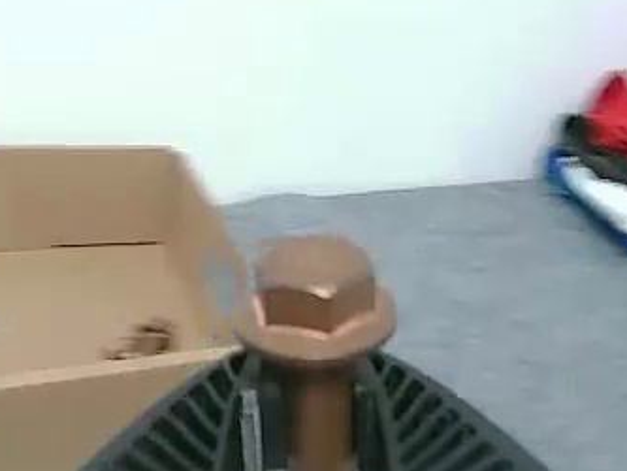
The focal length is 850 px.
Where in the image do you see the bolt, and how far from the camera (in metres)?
[315, 328], 0.116 metres

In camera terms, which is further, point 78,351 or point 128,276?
point 128,276

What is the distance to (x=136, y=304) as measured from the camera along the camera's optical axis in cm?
48.3

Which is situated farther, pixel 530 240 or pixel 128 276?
pixel 530 240

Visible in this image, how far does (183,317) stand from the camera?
481 millimetres

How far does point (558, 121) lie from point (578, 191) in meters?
0.078

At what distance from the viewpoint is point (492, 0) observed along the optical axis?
644mm

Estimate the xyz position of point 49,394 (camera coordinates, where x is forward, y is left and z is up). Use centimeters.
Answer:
(32.8, 9.9, -6.0)

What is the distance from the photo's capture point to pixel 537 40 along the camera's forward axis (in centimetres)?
68.9

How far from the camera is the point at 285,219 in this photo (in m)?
0.610

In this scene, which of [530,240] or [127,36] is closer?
[127,36]

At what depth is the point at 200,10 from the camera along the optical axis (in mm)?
533

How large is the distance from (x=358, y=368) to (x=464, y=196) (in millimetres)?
598

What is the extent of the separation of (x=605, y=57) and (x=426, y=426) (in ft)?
2.323

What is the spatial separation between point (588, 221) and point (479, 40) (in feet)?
0.604

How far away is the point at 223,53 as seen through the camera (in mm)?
556

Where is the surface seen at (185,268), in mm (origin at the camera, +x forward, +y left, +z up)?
(496, 74, -19)

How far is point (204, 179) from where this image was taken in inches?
23.65
